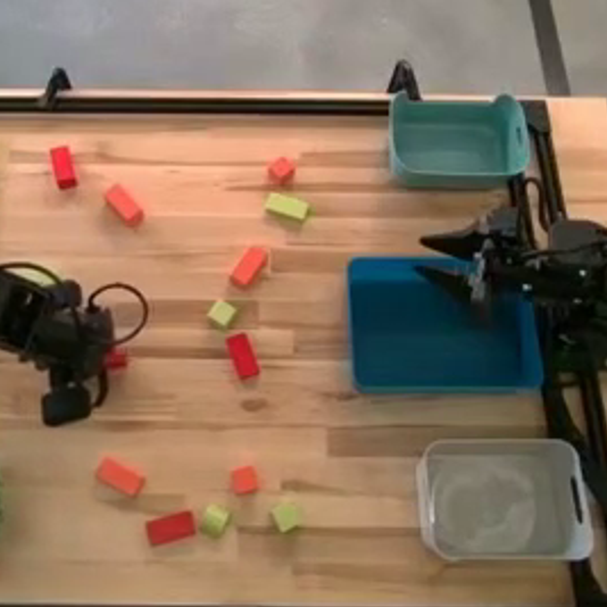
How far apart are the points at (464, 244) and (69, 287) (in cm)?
52.3
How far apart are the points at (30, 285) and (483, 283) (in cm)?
52.2
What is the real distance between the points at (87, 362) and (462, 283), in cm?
45.0
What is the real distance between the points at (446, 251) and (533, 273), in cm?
12.1
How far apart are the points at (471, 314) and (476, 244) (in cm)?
12.7
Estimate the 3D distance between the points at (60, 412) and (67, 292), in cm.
15.9
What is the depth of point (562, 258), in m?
0.79
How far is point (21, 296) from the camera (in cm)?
80.4
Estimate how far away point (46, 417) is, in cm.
89.5
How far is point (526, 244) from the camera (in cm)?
88.3
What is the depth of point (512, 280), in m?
0.88
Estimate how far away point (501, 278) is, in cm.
87.9
